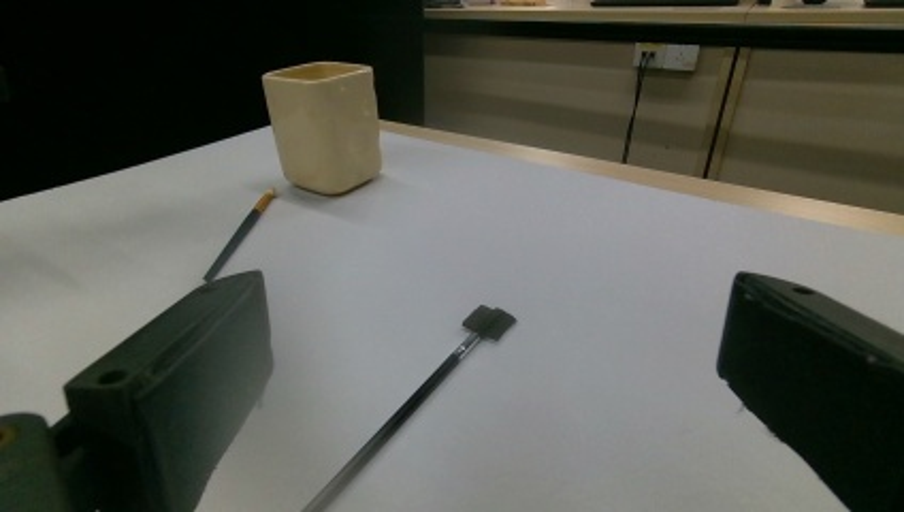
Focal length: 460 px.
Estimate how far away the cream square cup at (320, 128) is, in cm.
43.7
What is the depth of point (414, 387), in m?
0.243
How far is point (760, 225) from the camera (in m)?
0.374
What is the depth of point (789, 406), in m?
0.074
